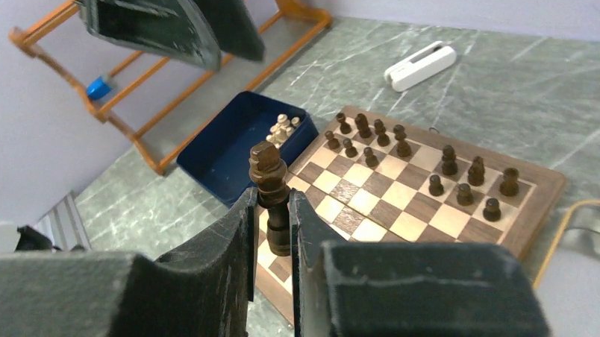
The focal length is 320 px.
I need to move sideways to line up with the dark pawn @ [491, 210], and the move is 20 centimeters to the right.
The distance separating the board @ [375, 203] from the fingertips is 26 centimeters.
